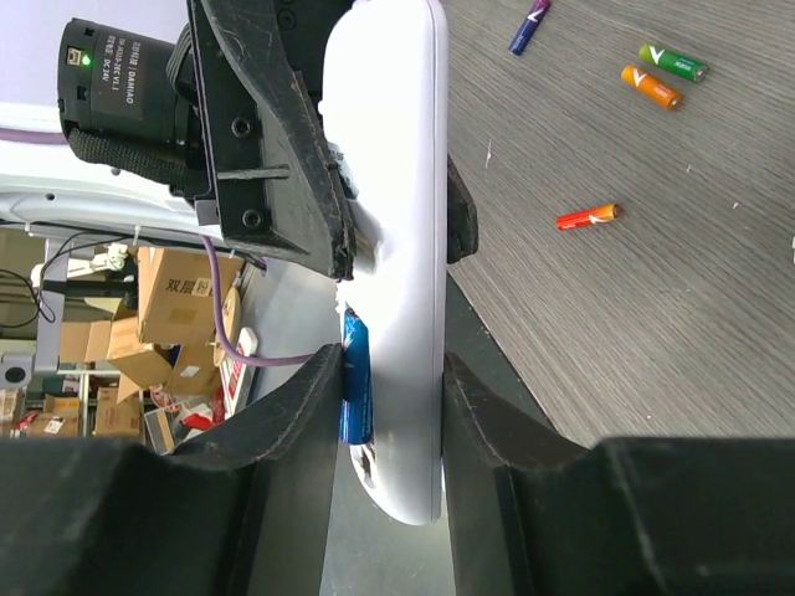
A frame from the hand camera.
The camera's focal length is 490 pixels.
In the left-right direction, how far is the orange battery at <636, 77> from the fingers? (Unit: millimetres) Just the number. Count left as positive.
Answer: -146
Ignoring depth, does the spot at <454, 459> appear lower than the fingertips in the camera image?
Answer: yes
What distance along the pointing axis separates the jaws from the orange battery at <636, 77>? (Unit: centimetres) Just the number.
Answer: 20.9
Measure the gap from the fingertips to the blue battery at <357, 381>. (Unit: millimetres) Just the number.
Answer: 21
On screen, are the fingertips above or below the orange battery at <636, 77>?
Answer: below
